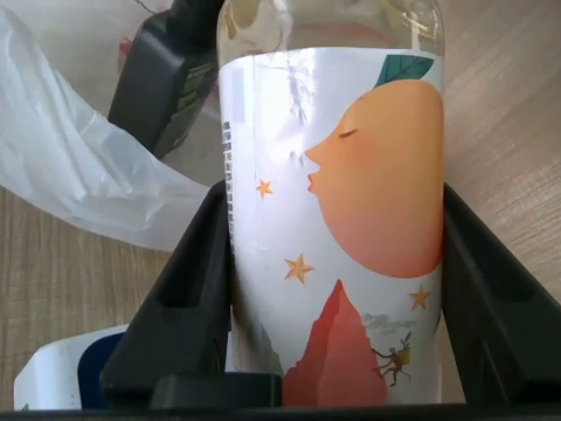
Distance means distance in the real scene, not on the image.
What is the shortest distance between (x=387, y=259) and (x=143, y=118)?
0.654ft

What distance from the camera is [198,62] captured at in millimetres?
220

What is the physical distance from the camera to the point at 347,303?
0.09 metres

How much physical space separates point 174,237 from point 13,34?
0.12m

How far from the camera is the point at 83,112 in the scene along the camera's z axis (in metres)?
0.17

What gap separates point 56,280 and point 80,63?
0.463 feet

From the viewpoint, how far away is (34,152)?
0.608 ft

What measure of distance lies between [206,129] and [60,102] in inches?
5.74

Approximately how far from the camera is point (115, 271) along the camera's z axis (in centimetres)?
20.8

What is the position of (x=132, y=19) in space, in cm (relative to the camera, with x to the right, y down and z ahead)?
(-10.8, -14.0, 28.3)

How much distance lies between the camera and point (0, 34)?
0.16 metres

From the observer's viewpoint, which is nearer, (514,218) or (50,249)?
(50,249)

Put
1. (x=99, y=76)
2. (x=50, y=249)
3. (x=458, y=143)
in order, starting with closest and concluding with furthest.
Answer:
(x=50, y=249), (x=99, y=76), (x=458, y=143)

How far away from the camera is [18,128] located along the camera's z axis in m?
0.18

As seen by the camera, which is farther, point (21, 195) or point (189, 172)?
point (189, 172)

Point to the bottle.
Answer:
(330, 176)

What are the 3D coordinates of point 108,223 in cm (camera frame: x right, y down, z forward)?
(-9.4, 0.7, 21.3)

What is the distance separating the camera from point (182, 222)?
22.1cm
